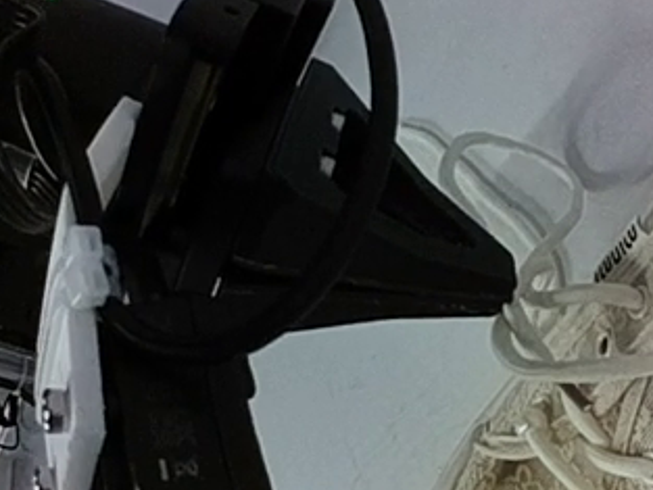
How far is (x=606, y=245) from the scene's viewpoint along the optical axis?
251mm

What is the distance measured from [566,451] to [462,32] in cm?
24.4

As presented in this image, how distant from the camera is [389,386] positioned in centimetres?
32.4

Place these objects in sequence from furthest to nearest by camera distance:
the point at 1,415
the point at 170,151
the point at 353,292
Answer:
the point at 1,415, the point at 353,292, the point at 170,151

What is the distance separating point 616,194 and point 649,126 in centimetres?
3.0

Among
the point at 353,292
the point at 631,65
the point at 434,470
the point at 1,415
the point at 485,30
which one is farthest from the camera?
the point at 1,415

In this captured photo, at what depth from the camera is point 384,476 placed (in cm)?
30.8

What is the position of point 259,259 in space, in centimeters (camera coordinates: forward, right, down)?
(15.7, -1.5, 0.3)

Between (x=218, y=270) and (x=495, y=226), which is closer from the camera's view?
(x=218, y=270)

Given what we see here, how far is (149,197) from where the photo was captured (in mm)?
149

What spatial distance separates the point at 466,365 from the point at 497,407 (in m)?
0.073

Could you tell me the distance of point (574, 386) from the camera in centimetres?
18.4

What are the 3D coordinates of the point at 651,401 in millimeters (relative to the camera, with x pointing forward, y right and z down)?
(161, 79, 39)

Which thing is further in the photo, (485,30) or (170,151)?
(485,30)

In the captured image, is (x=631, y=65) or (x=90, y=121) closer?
(x=90, y=121)

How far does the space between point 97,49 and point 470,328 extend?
197 mm

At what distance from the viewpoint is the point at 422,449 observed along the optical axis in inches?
11.61

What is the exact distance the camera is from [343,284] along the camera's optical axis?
0.557 ft

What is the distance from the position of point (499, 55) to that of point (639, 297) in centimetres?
19.4

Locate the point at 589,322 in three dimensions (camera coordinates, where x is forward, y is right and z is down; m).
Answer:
(0.187, 0.072, 0.021)

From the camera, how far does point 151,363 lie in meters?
0.110

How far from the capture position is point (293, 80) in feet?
0.538

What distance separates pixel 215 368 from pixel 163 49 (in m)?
0.062
